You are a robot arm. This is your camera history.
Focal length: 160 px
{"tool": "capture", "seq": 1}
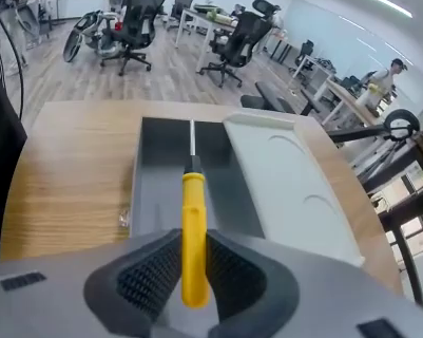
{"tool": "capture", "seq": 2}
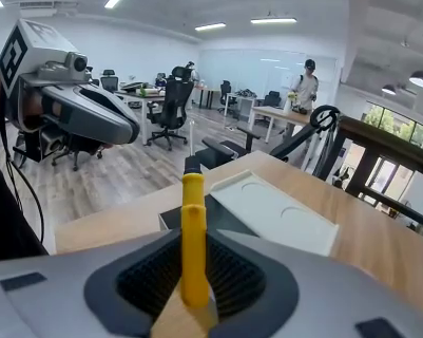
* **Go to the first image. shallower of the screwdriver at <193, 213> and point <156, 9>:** screwdriver at <193, 213>
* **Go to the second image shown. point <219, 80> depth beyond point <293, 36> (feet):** 5.4
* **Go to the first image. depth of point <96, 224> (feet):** 0.5
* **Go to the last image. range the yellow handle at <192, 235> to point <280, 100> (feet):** 16.6
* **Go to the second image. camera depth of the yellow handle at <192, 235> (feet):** 0.4
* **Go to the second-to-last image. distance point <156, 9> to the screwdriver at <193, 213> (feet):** 6.9
